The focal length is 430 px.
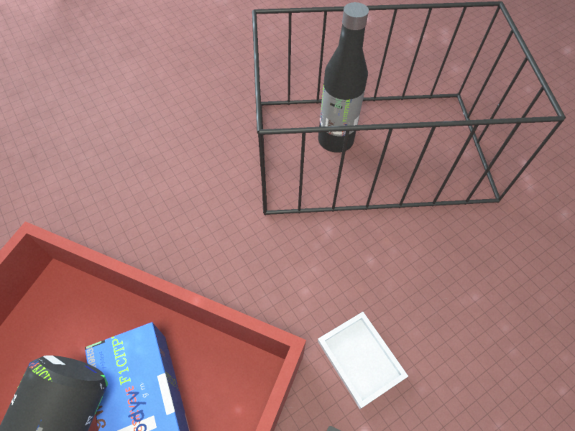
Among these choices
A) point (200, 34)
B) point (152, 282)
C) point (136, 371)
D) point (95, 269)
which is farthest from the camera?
point (200, 34)

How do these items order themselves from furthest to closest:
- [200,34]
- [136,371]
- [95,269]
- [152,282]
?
[200,34], [95,269], [152,282], [136,371]

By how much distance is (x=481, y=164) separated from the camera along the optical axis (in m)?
0.689

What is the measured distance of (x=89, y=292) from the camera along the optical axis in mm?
568

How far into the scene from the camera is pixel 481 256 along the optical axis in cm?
60.3

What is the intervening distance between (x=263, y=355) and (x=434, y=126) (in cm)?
33.9

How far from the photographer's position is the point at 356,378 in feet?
1.689

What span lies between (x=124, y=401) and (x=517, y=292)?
19.79 inches

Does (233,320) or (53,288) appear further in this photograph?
(53,288)

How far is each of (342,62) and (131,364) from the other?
0.444 metres

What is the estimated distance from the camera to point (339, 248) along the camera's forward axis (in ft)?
1.994

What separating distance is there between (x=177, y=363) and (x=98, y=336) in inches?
4.23

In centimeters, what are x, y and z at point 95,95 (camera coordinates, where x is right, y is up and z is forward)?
(-33.9, 21.2, 76.1)

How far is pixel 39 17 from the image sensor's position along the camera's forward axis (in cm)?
87.5

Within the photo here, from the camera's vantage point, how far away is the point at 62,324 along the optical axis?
546mm

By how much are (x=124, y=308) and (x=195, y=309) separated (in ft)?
0.390

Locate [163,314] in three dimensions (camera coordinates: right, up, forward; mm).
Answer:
(-160, -128, 553)

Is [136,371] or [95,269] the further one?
[95,269]

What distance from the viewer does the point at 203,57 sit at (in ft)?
2.676

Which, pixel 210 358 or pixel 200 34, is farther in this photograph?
pixel 200 34

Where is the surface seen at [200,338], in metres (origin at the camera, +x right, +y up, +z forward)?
(-0.108, -0.154, 0.538)

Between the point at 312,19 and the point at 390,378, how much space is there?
0.705 meters

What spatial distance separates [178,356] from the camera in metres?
0.526
